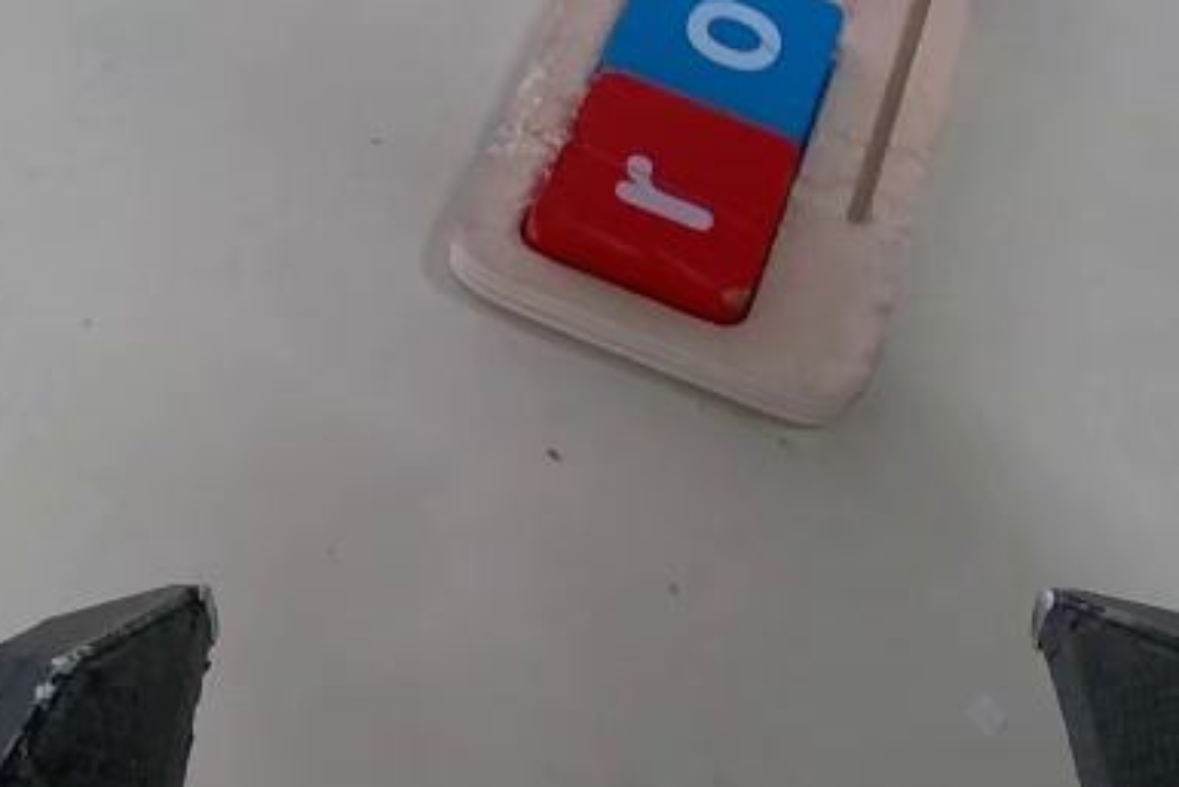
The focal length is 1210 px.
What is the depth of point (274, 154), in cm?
16.4
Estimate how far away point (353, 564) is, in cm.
14.0
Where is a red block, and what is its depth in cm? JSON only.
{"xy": [662, 200], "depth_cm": 16.3}
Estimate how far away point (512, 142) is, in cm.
17.0
